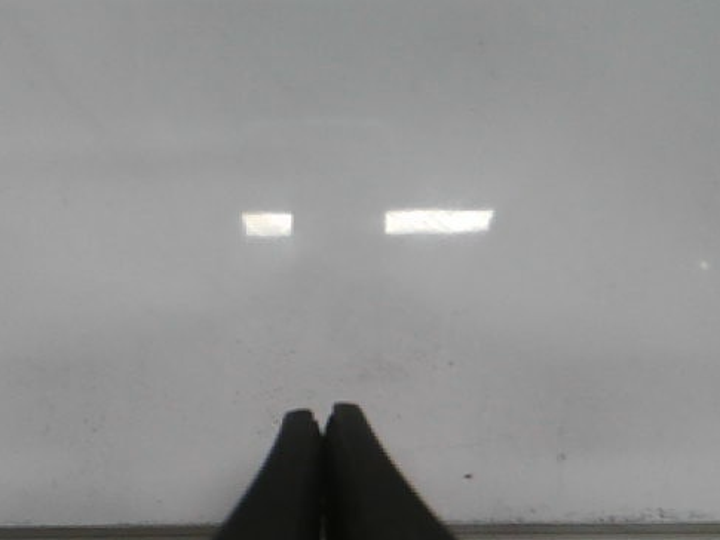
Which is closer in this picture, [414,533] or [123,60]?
[414,533]

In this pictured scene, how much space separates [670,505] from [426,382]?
65 mm

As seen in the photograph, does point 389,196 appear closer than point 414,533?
No

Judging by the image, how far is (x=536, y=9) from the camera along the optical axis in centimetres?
17.6

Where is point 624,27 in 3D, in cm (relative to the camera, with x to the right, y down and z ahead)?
(6.2, -5.8, 17.7)

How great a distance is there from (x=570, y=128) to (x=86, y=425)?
14.2 centimetres

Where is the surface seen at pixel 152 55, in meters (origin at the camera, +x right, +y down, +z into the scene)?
(-0.051, -0.053, 0.176)

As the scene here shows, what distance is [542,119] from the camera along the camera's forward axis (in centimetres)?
17.8

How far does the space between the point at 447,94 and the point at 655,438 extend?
99 mm

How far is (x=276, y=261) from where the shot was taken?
0.181 metres

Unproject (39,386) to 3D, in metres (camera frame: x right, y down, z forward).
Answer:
(-0.082, 0.030, 0.184)

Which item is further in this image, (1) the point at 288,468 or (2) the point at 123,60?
(2) the point at 123,60

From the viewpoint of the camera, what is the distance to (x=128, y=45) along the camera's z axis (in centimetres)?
17.6

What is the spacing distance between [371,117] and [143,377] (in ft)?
0.287

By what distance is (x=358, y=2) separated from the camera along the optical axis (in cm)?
17.6

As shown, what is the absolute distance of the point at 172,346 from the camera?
7.22 inches

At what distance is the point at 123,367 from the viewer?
18.4cm

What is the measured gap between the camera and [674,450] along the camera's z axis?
0.184 m

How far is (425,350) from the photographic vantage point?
183 millimetres

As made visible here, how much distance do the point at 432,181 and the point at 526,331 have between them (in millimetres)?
44
